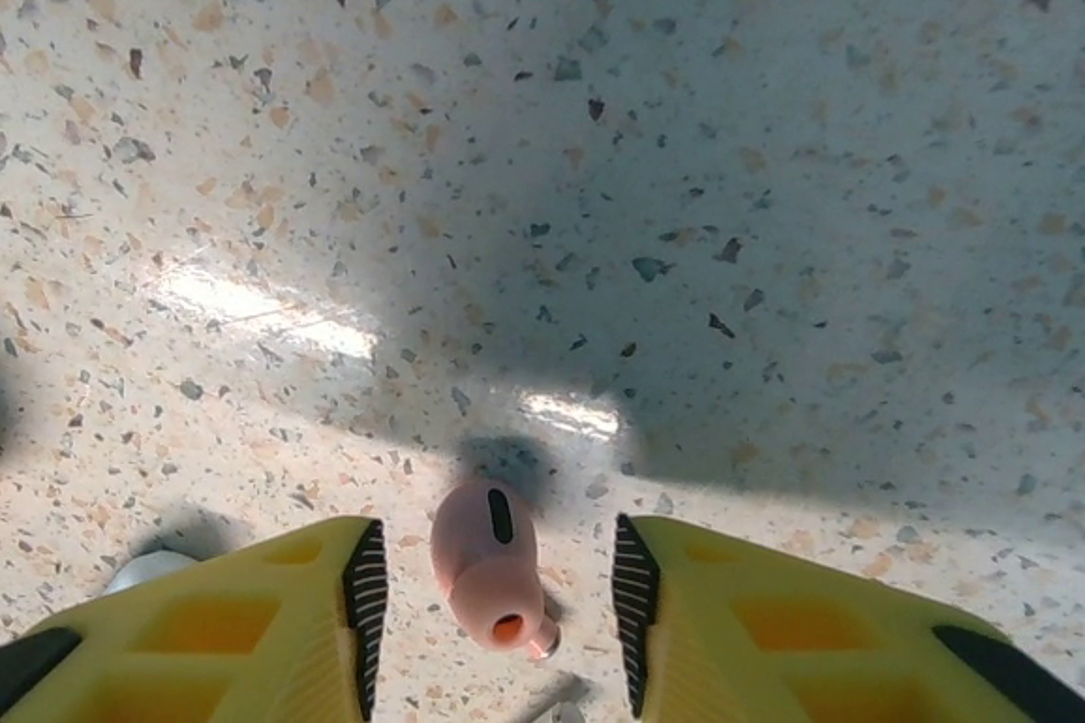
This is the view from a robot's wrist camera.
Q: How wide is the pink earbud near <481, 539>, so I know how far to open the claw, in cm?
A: 1.3
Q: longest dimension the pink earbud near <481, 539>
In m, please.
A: 0.023
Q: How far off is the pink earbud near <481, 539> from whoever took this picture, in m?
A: 0.097
